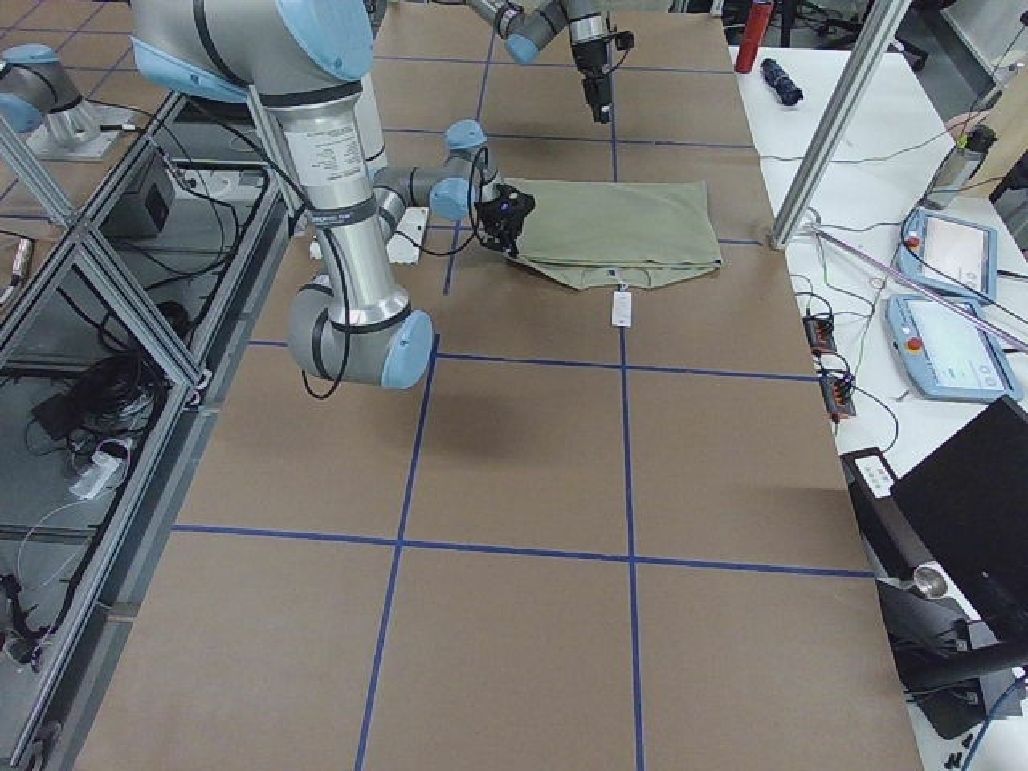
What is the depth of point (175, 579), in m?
0.983
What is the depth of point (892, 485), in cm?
108.3
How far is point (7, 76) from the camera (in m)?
1.466
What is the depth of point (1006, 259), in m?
1.561
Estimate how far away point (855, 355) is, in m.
1.367
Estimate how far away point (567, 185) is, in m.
1.554
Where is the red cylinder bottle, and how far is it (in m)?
(757, 23), 1.980 m
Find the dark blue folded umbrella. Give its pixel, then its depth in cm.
(775, 74), 203.2 cm
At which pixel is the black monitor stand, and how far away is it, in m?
(942, 656), 0.973 m
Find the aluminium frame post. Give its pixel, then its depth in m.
(881, 29), 1.023 m
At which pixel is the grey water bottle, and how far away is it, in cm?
(972, 146), 154.4 cm
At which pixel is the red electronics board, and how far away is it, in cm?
(818, 330), 137.6 cm
